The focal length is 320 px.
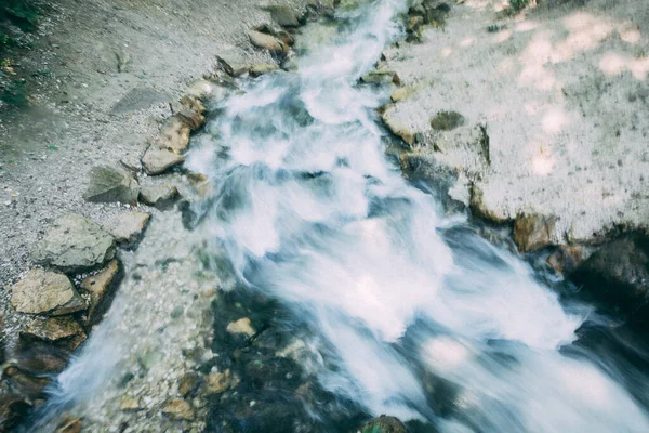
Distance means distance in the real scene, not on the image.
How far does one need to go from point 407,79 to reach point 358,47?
8.91ft

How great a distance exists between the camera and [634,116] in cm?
405

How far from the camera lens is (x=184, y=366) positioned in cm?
327

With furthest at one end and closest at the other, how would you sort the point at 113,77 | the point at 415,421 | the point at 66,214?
the point at 113,77
the point at 66,214
the point at 415,421

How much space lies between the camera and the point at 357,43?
27.6 feet

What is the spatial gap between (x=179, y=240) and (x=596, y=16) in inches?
299

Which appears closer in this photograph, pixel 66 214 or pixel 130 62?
pixel 66 214

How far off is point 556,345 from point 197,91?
673 centimetres

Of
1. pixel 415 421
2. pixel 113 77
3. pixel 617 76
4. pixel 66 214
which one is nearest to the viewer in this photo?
pixel 415 421

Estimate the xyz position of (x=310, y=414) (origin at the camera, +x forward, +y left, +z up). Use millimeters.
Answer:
(3096, 131, -1910)

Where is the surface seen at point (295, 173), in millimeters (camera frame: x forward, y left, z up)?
(5605, 502, 749)

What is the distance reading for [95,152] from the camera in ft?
14.8

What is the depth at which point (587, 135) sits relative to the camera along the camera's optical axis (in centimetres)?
415

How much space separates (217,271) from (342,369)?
1.97 metres

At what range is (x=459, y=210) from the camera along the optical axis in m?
4.41

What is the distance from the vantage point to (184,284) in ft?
12.8

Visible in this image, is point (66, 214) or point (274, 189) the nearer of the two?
point (66, 214)

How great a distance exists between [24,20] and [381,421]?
7.32 meters

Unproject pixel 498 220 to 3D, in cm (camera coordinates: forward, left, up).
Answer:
(408, -221, -5)

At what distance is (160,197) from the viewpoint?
4.53 m

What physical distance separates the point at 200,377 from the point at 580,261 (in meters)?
4.25

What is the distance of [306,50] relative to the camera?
805 cm

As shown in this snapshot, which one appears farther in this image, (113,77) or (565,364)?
(113,77)
